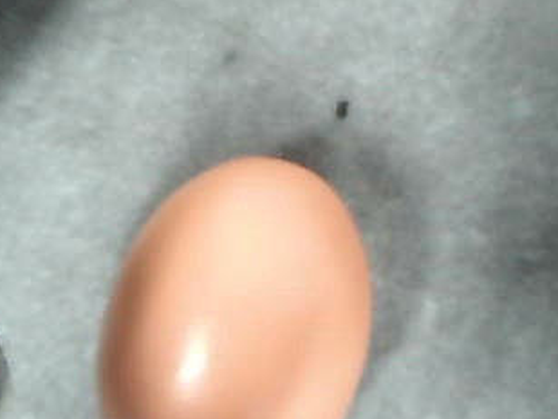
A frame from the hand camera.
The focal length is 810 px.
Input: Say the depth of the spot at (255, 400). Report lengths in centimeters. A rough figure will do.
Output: 12
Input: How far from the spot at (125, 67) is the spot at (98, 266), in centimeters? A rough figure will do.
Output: 4
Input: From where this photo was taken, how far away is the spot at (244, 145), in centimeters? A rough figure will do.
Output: 16
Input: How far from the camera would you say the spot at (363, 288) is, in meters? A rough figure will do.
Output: 0.13
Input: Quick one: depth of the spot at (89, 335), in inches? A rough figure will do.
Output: 6
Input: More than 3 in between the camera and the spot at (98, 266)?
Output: yes
